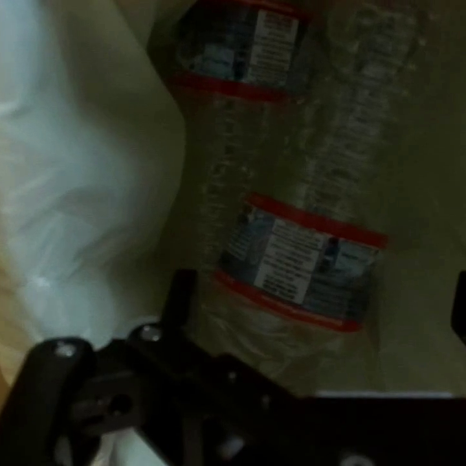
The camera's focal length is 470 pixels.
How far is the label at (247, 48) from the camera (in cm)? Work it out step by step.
Real size ≈ 5.6 cm
Edge pixels: (179, 41), (299, 54)
Size in the image = sqrt((299 - 179)^2 + (54 - 41)^2) = 121 px
Depth = focal length * real size / size in the image = 470 * 5.6 / 121 = 21.8 cm
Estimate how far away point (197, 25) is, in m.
0.215
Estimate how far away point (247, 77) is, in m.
0.216
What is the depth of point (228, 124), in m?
0.222
